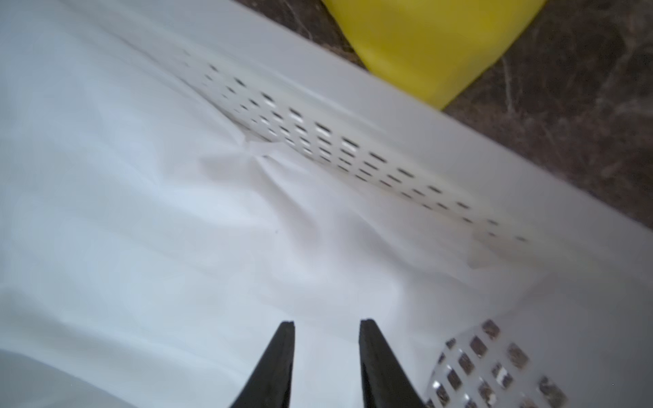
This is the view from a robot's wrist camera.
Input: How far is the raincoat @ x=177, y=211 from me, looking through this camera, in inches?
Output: It's 6.0 inches away.
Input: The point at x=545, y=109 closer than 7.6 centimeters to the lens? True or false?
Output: false
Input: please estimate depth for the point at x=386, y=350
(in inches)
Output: About 3.0 inches.
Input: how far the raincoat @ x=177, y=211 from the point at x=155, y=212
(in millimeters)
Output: I'd say 17 millimeters.
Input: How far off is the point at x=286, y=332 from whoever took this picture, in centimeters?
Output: The depth is 8.4 centimeters.
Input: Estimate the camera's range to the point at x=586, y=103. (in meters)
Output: 0.142 meters, roughly.
